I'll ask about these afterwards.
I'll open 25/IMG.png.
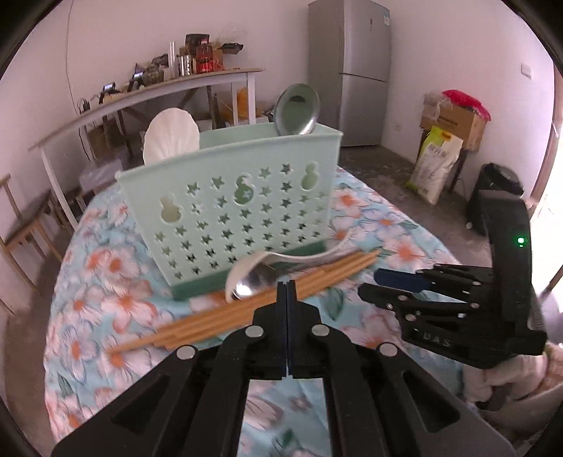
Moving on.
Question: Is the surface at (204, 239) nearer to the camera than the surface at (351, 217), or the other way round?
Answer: the surface at (204, 239)

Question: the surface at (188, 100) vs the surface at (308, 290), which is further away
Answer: the surface at (188, 100)

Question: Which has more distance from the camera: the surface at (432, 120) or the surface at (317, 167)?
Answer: the surface at (432, 120)

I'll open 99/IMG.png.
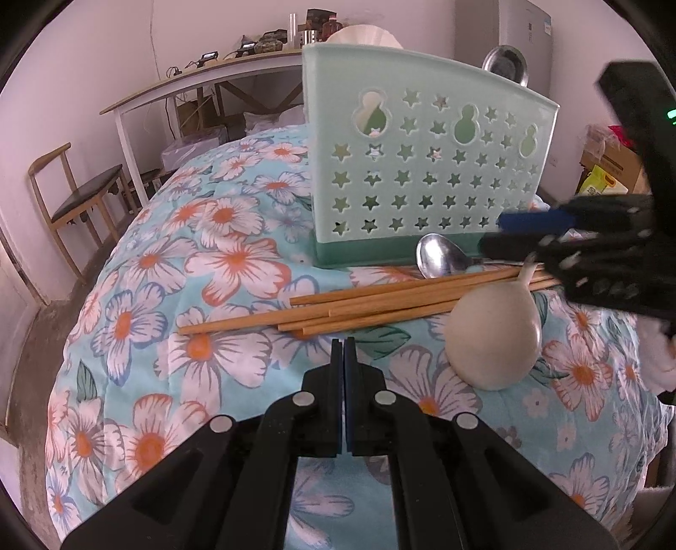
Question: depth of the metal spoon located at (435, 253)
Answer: approximately 15.8 cm

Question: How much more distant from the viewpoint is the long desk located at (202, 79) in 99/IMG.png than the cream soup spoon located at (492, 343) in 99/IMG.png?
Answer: approximately 52.3 cm

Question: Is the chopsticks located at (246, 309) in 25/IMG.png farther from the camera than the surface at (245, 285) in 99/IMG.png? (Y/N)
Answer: Y

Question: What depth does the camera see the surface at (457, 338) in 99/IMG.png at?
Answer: approximately 10.7 cm

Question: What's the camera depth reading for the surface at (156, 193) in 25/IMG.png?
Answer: approximately 12.9 cm

